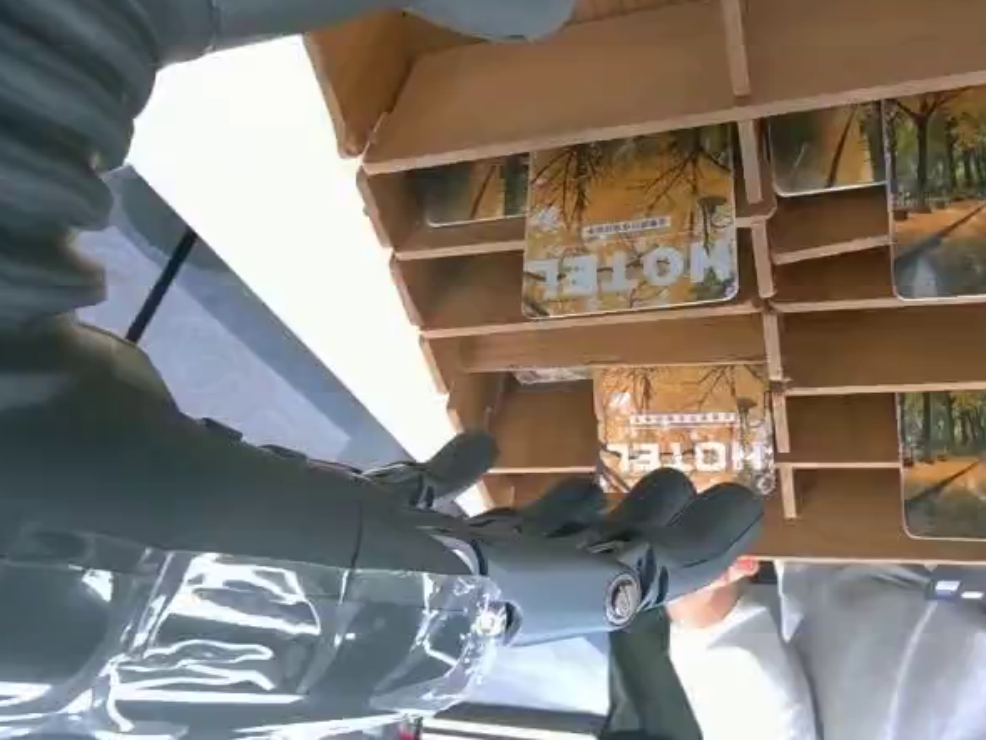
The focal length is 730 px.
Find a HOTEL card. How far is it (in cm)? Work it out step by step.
Location: (687, 426)
Endpoints: (599, 430), (768, 428)
Span in pixels = sqrt((768 - 599)^2 + (430 - 428)^2) = 169 px
Physical span ≈ 5.1 cm
Depth = focal length * physical span / span in pixels = 730 * 5.1 / 169 = 22.0 cm
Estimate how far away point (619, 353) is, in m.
0.22
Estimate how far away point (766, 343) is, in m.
0.19
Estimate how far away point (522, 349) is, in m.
0.23
